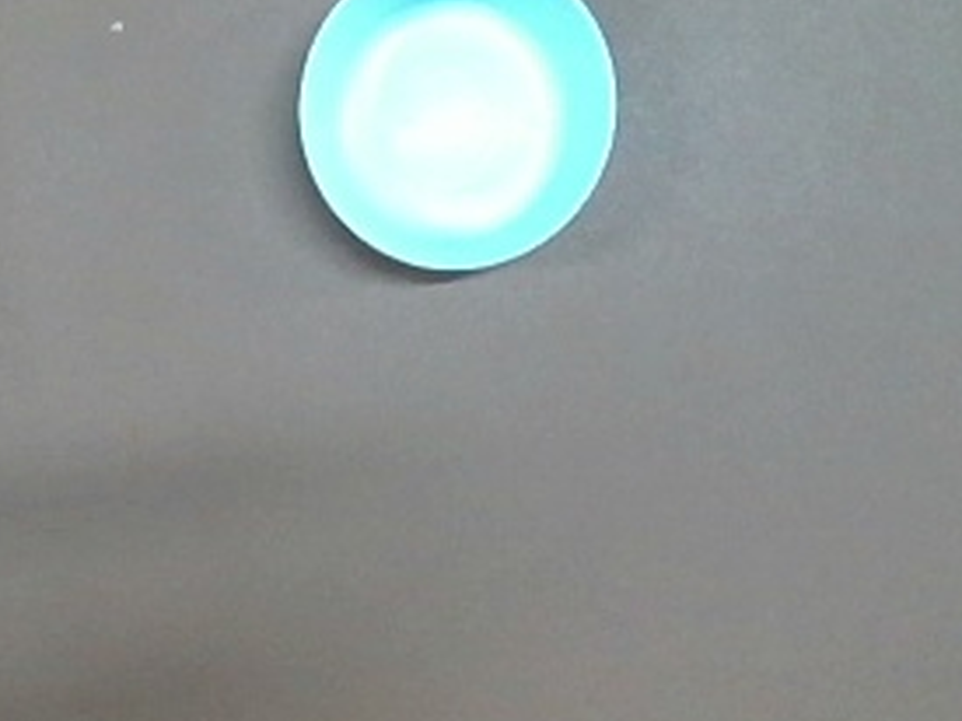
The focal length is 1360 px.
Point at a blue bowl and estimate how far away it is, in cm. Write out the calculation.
Location: (460, 68)
Edges: (299, 108), (613, 108)
Apparent span = 613 - 299 = 314 px
Physical span ≈ 12.4 cm
Depth = focal length · physical span / apparent span = 1360 · 12.4 / 314 = 53.7 cm
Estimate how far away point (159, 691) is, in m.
0.597
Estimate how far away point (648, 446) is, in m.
0.572
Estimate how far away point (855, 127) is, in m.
0.548
